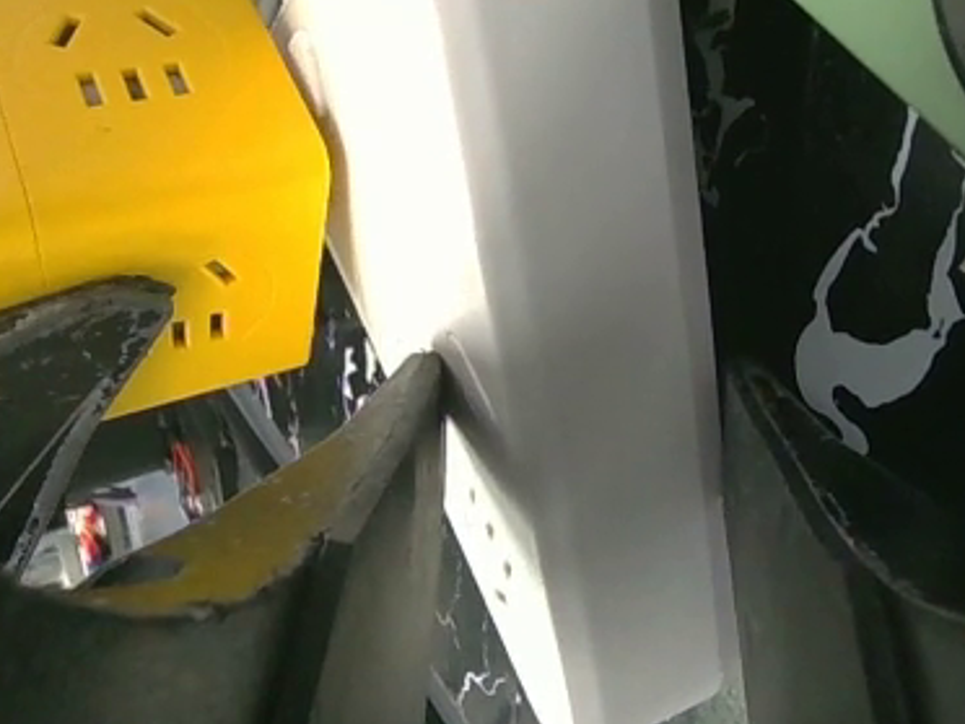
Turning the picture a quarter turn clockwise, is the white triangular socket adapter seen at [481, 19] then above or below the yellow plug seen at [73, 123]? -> below
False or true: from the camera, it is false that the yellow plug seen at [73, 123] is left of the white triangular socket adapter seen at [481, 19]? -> false
